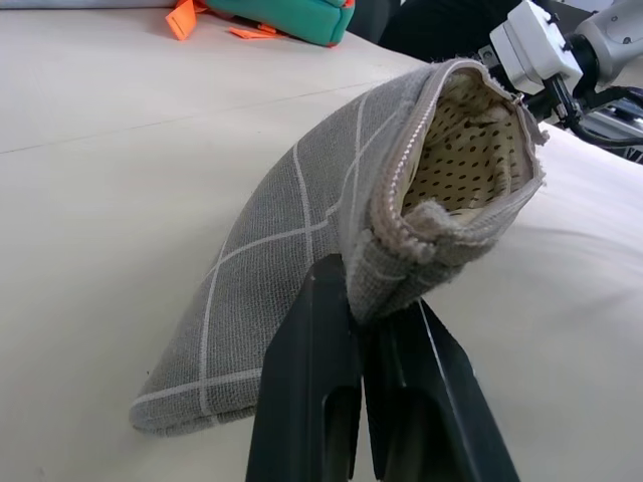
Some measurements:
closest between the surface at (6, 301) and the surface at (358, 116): the surface at (358, 116)
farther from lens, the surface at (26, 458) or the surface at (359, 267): the surface at (26, 458)
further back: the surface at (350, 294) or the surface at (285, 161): the surface at (285, 161)
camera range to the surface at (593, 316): 9.6 inches
